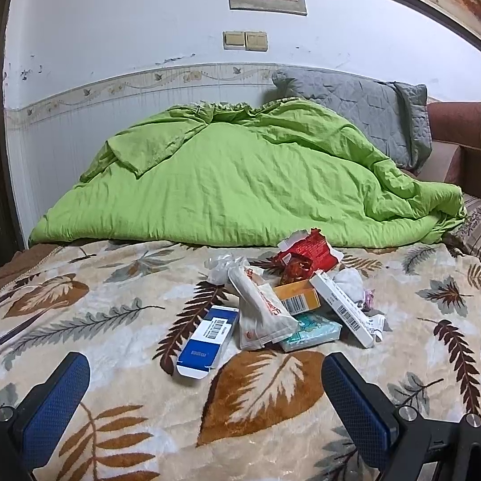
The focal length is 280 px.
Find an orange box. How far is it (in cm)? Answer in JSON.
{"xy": [298, 297], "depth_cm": 31.5}
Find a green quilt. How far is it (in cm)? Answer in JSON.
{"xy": [212, 174], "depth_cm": 66.2}
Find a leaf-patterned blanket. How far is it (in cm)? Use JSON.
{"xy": [236, 461], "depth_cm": 17.8}
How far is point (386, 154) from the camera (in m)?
0.79
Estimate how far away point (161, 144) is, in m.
0.68
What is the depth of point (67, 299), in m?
0.42
